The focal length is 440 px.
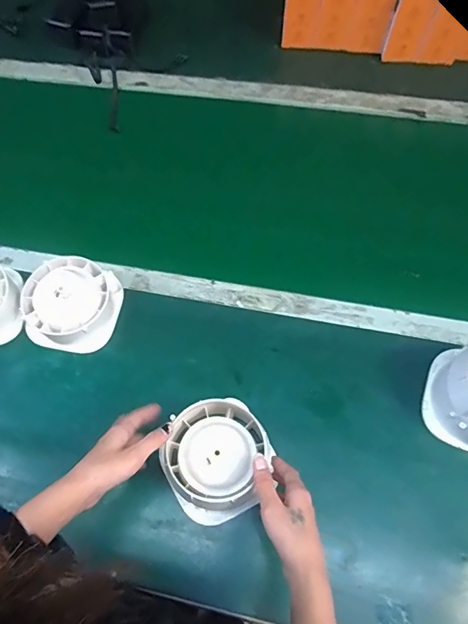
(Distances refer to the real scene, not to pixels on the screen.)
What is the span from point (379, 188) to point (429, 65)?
0.834 feet

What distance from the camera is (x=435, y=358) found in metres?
0.640

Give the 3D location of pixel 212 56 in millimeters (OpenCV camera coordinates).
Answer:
(-49, -535, 981)

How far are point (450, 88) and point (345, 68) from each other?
21.0 cm

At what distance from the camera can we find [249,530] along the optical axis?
1.770 ft

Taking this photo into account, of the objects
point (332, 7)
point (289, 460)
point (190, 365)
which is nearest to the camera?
point (289, 460)

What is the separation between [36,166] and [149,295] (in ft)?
1.832

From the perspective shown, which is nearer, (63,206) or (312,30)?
(312,30)

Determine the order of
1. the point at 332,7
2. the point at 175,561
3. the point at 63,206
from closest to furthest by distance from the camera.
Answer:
the point at 175,561 → the point at 332,7 → the point at 63,206

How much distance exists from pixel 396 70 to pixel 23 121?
797 mm

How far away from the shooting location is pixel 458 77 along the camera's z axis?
3.098ft

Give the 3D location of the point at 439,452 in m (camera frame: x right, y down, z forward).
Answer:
(0.262, 0.185, 0.579)

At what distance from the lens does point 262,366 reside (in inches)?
25.23

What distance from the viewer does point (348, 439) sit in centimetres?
57.5

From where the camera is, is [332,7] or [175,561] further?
[332,7]

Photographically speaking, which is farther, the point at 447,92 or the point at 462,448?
the point at 447,92

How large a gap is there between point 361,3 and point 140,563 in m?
0.995

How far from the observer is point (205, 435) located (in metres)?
0.530

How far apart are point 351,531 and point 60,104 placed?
38.82 inches

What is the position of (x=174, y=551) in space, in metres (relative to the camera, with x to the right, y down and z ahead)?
(-0.074, 0.299, 0.523)

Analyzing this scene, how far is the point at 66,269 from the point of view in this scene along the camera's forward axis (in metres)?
0.650

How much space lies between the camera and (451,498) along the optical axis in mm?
549

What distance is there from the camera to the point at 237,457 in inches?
20.19
